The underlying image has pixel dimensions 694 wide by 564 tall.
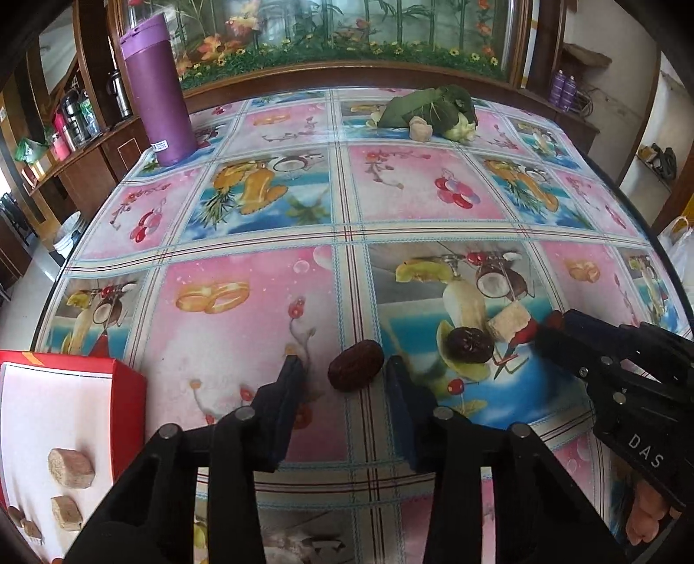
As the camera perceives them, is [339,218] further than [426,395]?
Yes

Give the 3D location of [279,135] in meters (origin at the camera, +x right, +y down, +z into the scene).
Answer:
(-0.081, -0.196, 0.284)

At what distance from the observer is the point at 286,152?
24.9 cm

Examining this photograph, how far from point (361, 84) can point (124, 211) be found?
1057 millimetres

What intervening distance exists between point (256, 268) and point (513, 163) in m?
0.315

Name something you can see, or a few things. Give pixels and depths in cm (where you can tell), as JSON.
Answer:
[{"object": "purple tumbler", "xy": [158, 91]}, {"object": "pale dried-fruit cube", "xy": [509, 321], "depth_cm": 11.9}, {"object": "red box", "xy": [65, 434]}, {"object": "darker date", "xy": [471, 345], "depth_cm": 11.6}, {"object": "fruit-print tablecloth", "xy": [260, 282], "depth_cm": 15.7}, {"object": "pale chunk", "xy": [421, 128], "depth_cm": 25.6}]

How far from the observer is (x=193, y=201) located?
0.212 m

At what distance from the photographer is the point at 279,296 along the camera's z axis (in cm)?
15.2

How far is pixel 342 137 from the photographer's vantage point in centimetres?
26.8

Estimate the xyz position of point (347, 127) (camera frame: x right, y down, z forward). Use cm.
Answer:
(0.4, -20.7, 28.9)

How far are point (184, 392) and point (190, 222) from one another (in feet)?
0.471

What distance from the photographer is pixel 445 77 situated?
2.675ft

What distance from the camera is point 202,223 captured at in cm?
19.2

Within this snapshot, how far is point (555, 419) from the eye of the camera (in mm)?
102

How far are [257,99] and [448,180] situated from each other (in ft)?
1.170

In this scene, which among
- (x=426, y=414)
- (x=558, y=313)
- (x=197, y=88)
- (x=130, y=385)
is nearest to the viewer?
(x=426, y=414)

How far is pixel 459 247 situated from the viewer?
170 mm

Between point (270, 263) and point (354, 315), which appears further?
point (270, 263)
